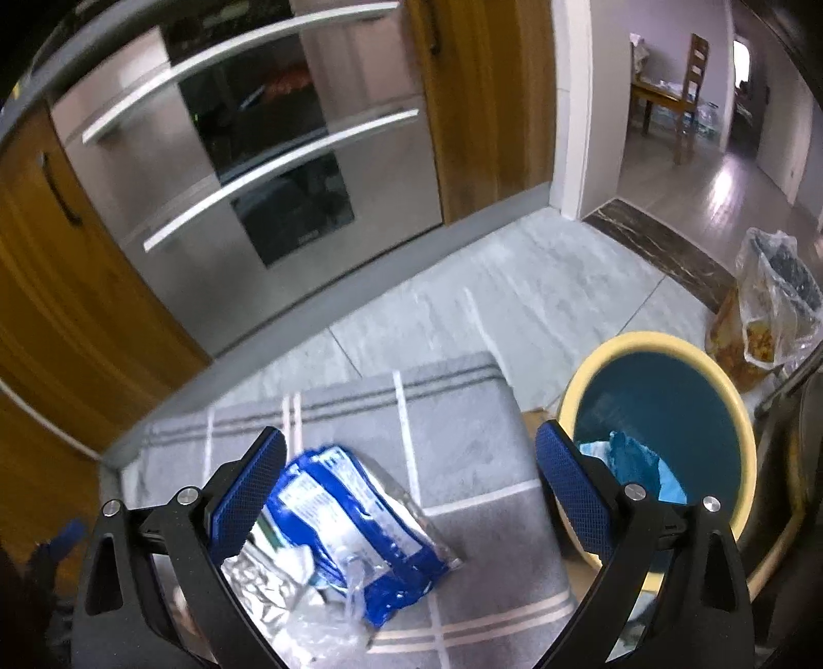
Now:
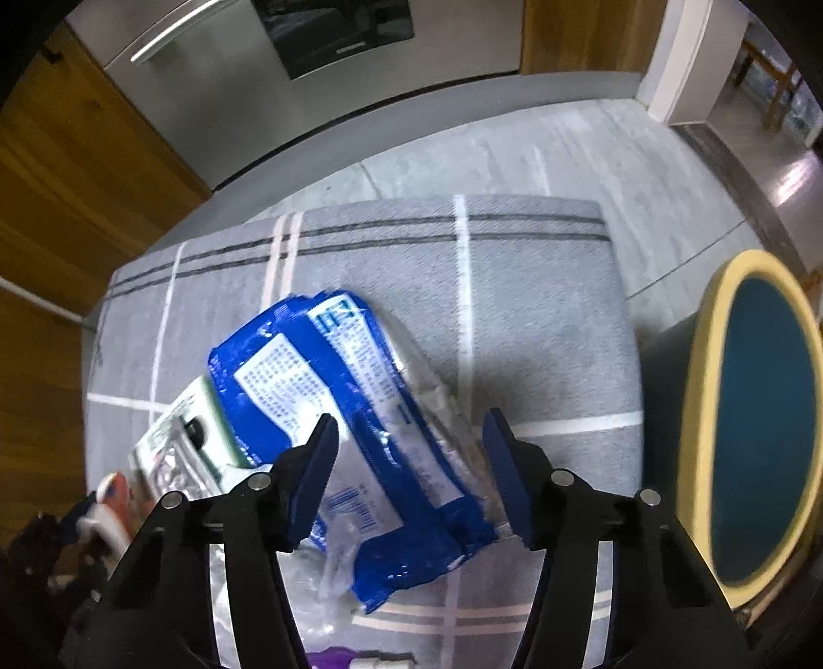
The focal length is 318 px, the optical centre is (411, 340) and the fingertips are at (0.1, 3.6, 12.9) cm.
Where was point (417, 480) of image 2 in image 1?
[394, 542]
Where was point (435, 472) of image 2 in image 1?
[403, 536]
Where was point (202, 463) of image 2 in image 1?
[258, 552]
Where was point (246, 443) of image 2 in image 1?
[288, 537]
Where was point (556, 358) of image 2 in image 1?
[468, 462]
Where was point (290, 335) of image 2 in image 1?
[310, 472]
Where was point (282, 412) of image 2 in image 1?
[309, 515]
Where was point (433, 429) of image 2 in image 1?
[398, 513]
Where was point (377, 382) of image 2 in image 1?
[362, 491]
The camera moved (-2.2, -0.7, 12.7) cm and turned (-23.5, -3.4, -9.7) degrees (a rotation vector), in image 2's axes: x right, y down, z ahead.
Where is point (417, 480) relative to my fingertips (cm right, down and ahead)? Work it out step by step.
Same point in image 1: (394, 542)
Lens distortion: too large to triangulate
Depth by eye ≈ 13.9 cm
Right of the camera ≈ 0.3 cm
Down from the camera ≈ 6.6 cm
From the fingertips = (right, down, depth) − fingertips = (0.3, 6.6, 13.9) − (0.1, 3.6, 12.9) = (0.2, 3.0, 1.0) cm
If I closed now, would that point be between the fingertips? no
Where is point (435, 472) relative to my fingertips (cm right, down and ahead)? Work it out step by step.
Same point in image 1: (403, 536)
Lens distortion: too large to triangulate
Depth by eye ≈ 13.7 cm
Right of the camera ≈ 1.1 cm
Down from the camera ≈ 6.1 cm
From the fingertips = (right, down, depth) − fingertips = (1.1, 6.1, 13.7) − (0.1, 3.6, 12.9) = (1.0, 2.5, 0.8) cm
If I closed now, would that point be between the fingertips? no
